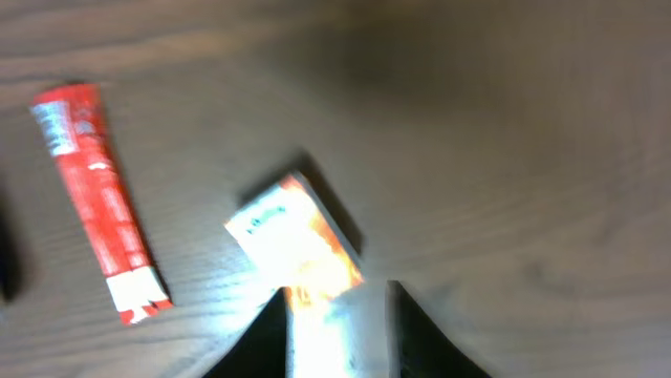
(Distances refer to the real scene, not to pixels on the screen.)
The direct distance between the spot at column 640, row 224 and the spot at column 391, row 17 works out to 22 cm.
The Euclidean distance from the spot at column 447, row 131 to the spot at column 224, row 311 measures 19 cm.
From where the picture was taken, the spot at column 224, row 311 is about 23 cm away.
